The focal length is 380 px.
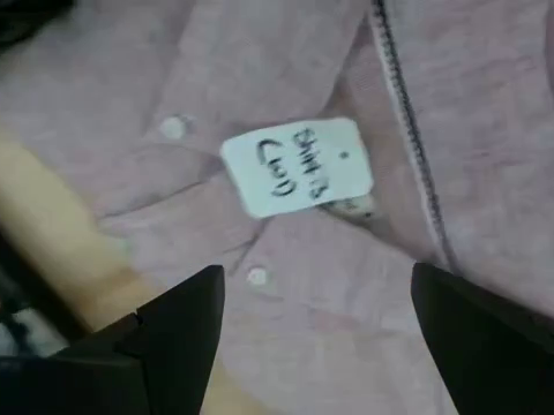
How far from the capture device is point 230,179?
0.14 meters

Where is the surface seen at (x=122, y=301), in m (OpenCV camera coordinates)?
(-0.094, 0.057, 0.227)

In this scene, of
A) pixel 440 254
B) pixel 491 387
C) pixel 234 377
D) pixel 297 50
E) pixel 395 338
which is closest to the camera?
pixel 491 387

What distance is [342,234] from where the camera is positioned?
0.485 feet

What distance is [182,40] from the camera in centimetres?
12.0

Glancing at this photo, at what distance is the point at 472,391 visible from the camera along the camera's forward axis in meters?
0.08

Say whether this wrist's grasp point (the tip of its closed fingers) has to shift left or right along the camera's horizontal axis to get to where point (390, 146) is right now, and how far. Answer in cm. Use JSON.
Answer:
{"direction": "right", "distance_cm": 2.9}

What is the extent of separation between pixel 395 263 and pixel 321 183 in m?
0.05

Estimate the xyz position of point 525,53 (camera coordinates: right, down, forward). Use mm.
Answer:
(73, -45, 109)

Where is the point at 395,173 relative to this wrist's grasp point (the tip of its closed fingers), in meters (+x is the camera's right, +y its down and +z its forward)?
(0.031, -0.032, 0.025)

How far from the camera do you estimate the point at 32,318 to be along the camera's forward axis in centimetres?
21.3

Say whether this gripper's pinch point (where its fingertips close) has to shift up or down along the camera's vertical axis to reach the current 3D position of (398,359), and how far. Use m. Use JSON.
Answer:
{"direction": "down", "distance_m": 0.053}

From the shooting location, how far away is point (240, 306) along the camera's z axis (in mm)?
186

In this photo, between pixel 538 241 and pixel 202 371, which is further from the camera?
pixel 538 241

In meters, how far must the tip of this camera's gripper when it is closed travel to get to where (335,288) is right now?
0.06

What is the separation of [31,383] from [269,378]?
18.5cm

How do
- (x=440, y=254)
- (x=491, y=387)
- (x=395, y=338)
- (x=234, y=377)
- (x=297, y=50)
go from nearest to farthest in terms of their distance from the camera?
(x=491, y=387)
(x=297, y=50)
(x=440, y=254)
(x=395, y=338)
(x=234, y=377)

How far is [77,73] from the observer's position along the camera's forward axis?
0.14m

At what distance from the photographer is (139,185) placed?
0.16m

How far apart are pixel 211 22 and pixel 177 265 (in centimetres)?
11.0

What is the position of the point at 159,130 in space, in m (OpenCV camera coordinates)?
(-0.042, -0.028, 0.136)

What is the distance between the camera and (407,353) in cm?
17.6

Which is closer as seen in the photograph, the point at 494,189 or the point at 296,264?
the point at 494,189

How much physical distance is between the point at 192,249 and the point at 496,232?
12.3 cm

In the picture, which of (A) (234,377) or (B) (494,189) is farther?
(A) (234,377)

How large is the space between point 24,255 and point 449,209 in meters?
0.23

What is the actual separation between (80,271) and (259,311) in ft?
0.37
